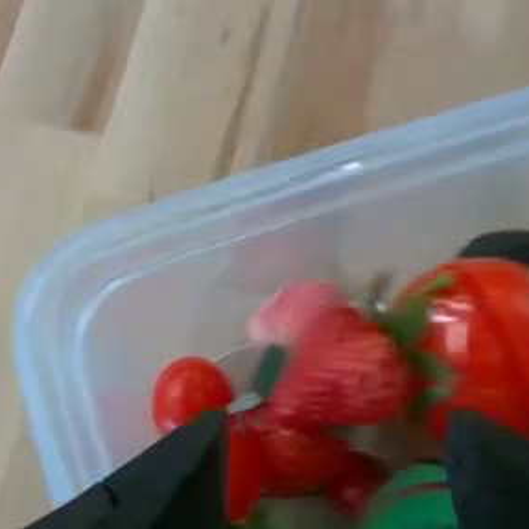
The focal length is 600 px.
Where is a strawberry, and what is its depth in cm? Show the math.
Pixel: (345, 384)
Edge pixels: (293, 352), (402, 409)
Size in the image = √((402 − 293)² + (409 − 352)²) = 123 px
True size ≈ 3.1 cm
Depth = focal length × true size / size in the image = 600 × 3.1 / 123 = 15.1 cm
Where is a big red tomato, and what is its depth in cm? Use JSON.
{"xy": [496, 332], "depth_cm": 14.6}
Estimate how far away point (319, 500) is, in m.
0.187
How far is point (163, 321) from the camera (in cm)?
19.9
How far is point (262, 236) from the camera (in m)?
0.207
